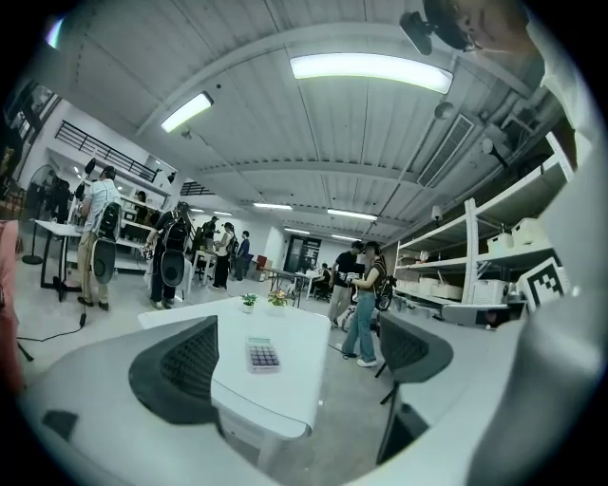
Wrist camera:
Operator: The calculator is less than 0.23m from camera, true? Return JSON.
Robot: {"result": false}
Operator: distance from camera to pixel x=353, y=152 (m)? No need to be exact. Return JSON.
Robot: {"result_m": 1.9}
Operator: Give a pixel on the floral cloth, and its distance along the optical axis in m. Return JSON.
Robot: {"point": null, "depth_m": null}
